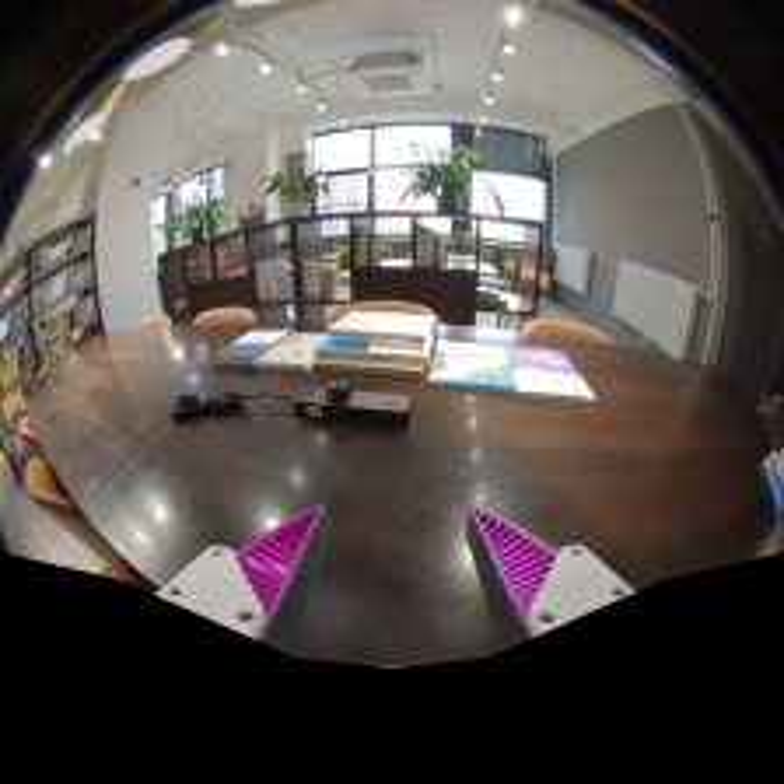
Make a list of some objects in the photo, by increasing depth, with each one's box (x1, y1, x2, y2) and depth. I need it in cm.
- black power strip: [294, 388, 410, 427]; 52.9 cm
- book: [508, 346, 595, 402]; 67.9 cm
- book: [315, 336, 430, 368]; 69.9 cm
- book: [329, 312, 434, 350]; 70.2 cm
- book: [427, 340, 514, 392]; 71.3 cm
- book: [252, 332, 326, 371]; 79.9 cm
- book: [214, 329, 290, 364]; 82.8 cm
- orange chair: [522, 318, 616, 346]; 102.2 cm
- orange chair: [192, 308, 256, 326]; 125.5 cm
- green potted plant: [399, 144, 483, 210]; 149.1 cm
- green potted plant: [266, 164, 329, 206]; 177.4 cm
- green potted plant: [168, 200, 231, 245]; 183.5 cm
- white radiator: [553, 245, 592, 294]; 417.0 cm

